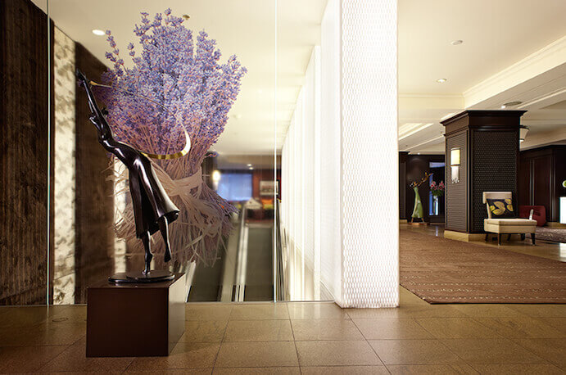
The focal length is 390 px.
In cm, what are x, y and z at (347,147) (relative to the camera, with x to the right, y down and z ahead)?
(52, -32, 310)

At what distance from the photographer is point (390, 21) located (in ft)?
10.2

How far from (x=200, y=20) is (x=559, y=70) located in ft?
17.2

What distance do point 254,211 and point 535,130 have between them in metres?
11.6

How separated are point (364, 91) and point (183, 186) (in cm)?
169

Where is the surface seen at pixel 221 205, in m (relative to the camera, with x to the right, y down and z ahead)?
(-0.53, 0.15, 3.32)

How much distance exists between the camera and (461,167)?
8.59 m

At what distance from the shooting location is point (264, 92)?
3.39 meters

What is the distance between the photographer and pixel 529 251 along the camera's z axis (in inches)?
261

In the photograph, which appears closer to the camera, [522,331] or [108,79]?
[522,331]

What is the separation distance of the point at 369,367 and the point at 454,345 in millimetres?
638

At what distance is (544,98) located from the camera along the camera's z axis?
717 cm

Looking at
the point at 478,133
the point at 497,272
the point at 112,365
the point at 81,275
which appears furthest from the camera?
the point at 478,133

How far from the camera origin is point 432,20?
4766 mm

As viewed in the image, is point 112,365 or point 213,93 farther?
point 213,93

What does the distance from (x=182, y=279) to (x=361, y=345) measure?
3.77 feet

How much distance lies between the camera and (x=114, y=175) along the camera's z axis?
3291 mm

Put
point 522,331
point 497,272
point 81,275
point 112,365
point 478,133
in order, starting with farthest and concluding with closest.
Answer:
point 478,133, point 497,272, point 81,275, point 522,331, point 112,365

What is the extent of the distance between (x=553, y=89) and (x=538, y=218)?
7.70m

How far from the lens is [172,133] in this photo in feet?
10.8

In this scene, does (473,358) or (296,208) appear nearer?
(473,358)

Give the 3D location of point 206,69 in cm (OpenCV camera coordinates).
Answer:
(-66, -101, 331)

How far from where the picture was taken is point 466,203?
8367mm
